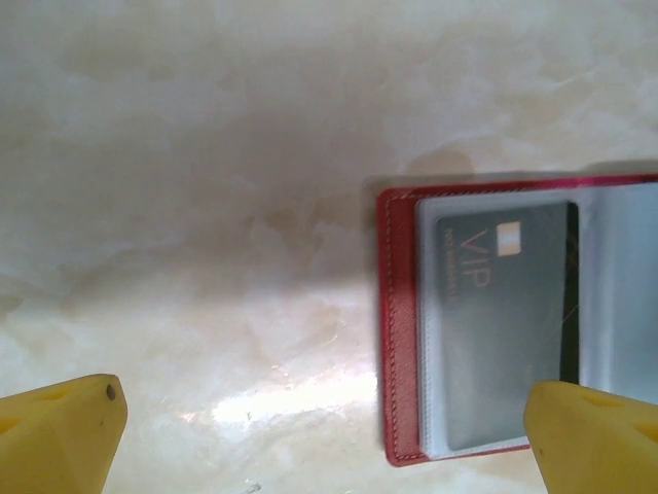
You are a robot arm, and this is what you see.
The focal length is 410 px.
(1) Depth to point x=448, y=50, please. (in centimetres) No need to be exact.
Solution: 14 cm.
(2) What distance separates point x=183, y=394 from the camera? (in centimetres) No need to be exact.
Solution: 14 cm.
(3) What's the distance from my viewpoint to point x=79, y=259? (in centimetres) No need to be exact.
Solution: 13 cm.
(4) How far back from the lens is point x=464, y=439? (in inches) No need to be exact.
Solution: 6 in.
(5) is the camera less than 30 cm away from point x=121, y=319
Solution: Yes.
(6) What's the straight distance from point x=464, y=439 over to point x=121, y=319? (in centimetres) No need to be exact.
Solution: 13 cm.
